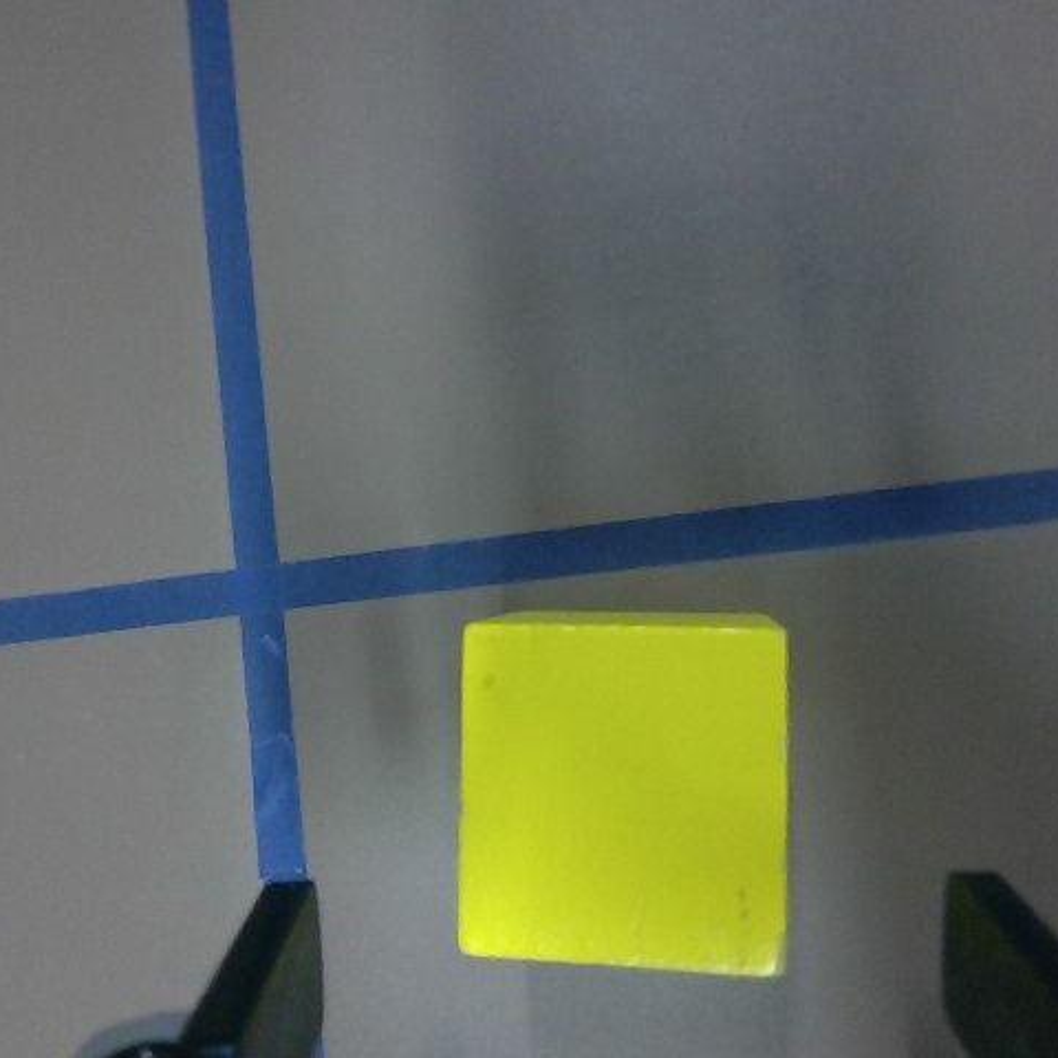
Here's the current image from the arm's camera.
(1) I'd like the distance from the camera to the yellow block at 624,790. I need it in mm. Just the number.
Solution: 167
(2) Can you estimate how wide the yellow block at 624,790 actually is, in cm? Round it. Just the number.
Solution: 5
